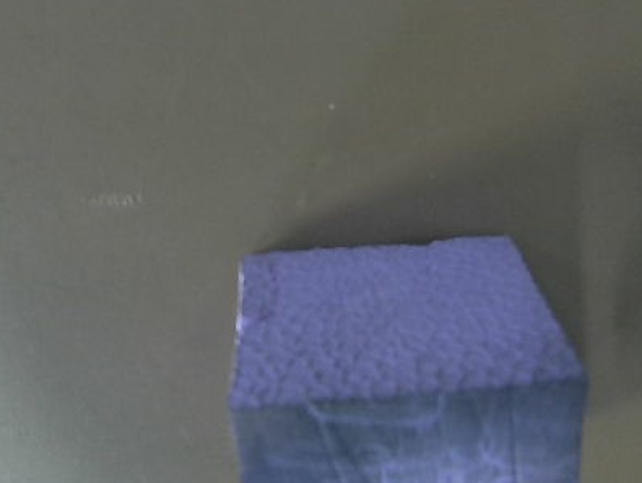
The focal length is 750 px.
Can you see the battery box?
no
